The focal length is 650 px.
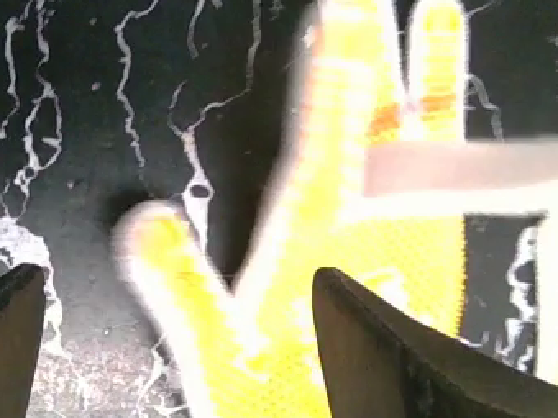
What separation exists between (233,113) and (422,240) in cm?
8.9

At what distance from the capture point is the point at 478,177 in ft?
0.754

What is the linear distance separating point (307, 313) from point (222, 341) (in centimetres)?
3.6

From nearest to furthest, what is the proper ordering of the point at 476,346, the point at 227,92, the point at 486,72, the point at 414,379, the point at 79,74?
1. the point at 414,379
2. the point at 79,74
3. the point at 227,92
4. the point at 486,72
5. the point at 476,346

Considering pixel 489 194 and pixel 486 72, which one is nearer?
pixel 489 194

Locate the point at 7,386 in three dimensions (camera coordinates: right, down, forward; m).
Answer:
(-0.050, 0.033, 0.113)

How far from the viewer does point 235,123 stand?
22.1 cm

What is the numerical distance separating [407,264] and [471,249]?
40 mm

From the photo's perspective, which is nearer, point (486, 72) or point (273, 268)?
point (273, 268)

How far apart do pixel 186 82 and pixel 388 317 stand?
0.125m

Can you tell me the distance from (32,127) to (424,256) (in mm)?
153

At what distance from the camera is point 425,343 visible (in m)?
0.101

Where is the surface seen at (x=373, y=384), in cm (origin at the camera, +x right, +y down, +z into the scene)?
(1.5, 2.8, 10.6)

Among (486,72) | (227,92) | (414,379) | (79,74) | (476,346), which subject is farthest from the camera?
(476,346)

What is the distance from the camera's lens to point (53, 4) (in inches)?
7.36

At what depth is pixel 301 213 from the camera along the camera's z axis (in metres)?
0.206

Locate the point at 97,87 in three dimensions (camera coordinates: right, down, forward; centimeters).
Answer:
(-5.7, -3.9, 19.8)

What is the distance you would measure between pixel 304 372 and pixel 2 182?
12.6 cm

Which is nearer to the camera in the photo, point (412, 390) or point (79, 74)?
point (412, 390)

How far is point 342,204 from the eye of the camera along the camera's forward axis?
0.693 ft

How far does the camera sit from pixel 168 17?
0.204 m

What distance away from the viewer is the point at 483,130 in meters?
0.271

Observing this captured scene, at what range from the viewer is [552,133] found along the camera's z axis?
0.287m
